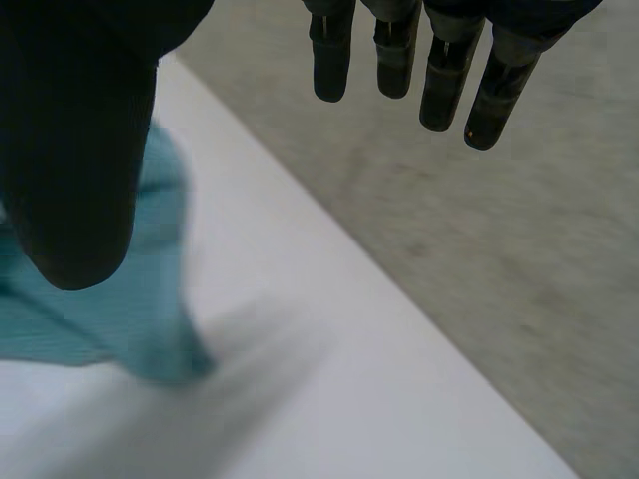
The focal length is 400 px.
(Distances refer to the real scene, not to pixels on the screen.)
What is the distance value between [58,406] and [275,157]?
535 mm

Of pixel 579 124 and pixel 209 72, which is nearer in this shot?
pixel 579 124

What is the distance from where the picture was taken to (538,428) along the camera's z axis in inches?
24.08

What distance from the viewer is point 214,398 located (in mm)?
406

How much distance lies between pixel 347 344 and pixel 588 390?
0.368m

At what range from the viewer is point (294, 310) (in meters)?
0.528

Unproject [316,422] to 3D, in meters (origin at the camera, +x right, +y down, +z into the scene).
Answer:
(0.000, 0.210, 0.440)

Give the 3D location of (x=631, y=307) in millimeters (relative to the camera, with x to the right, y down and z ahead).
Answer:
(434, 99, 536)

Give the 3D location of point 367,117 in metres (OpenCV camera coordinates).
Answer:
(0.088, -0.202, 0.668)

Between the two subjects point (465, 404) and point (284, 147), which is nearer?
point (465, 404)

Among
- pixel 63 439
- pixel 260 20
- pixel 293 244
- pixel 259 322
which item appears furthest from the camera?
pixel 260 20

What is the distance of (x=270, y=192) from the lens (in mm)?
671

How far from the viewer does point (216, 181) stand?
59.8cm

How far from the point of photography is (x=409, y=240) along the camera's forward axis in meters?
0.665

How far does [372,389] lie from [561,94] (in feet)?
1.560

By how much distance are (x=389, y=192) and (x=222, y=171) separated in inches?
10.99

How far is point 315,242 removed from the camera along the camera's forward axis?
63.8 cm

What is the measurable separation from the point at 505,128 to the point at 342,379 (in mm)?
426

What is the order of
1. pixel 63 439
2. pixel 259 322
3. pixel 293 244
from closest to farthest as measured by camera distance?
pixel 63 439 → pixel 259 322 → pixel 293 244

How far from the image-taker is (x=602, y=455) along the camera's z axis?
1.891 feet

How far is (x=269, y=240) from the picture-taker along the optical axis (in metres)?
0.580

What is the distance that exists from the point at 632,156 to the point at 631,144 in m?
0.016

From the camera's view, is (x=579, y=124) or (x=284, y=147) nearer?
(x=579, y=124)
